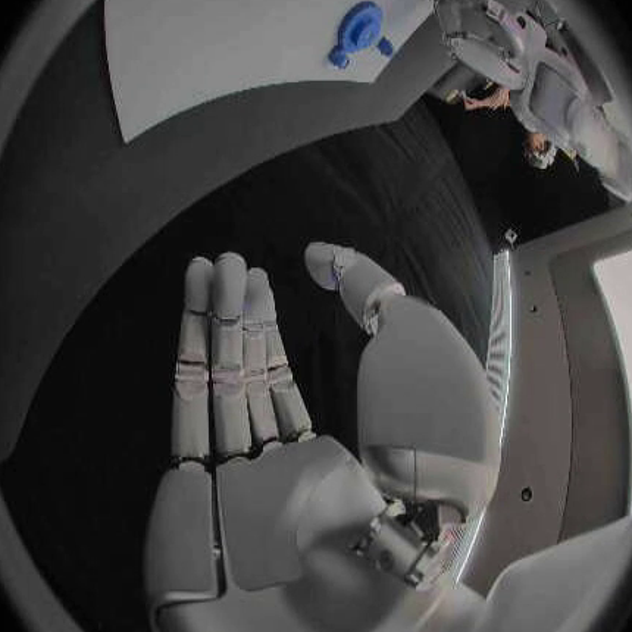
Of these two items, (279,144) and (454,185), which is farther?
(454,185)

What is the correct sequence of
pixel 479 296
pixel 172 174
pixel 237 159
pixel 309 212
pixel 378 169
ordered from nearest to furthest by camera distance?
1. pixel 172 174
2. pixel 237 159
3. pixel 309 212
4. pixel 378 169
5. pixel 479 296

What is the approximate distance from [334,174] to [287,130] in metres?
0.600

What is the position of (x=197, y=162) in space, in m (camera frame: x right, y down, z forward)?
(-0.138, -0.145, 0.182)

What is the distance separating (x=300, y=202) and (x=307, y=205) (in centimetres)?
3.3

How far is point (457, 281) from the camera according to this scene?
48.64 inches

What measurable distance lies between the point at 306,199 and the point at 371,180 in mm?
444

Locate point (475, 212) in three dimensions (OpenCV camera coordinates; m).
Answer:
(2.041, -1.085, 1.931)

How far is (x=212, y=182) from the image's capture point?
23.9 centimetres

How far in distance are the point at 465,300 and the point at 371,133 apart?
3.829 ft

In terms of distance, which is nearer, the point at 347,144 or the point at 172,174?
the point at 172,174

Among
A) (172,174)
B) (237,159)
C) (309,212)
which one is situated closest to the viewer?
(172,174)

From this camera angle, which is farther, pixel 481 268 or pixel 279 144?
pixel 481 268

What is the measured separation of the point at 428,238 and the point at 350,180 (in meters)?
0.621

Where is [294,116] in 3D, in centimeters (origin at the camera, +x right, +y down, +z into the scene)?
(-3.3, -24.6, 24.7)

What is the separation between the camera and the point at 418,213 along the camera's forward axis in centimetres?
109.7

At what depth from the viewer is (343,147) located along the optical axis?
2.827 ft

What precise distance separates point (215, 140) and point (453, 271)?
5.019 ft

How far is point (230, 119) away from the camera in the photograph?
0.166 m

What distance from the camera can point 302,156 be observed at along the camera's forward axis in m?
0.726

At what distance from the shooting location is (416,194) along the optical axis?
1150 millimetres

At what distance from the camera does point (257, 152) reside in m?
0.263

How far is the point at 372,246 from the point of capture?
0.818 meters
